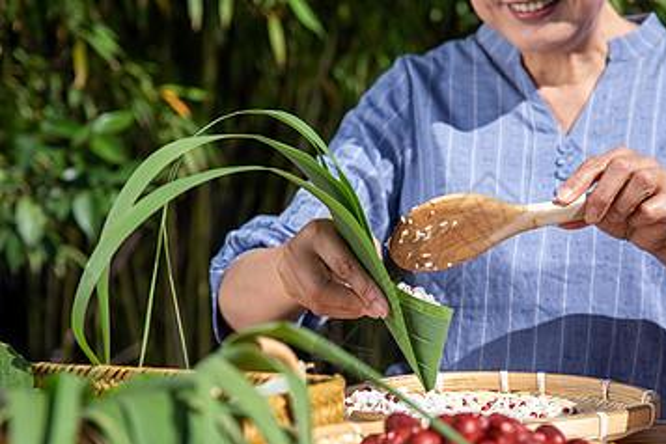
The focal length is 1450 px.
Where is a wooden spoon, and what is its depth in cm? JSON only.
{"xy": [467, 228], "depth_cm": 150.5}
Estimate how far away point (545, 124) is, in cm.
195.3
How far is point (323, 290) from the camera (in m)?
1.561
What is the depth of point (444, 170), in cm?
195.2
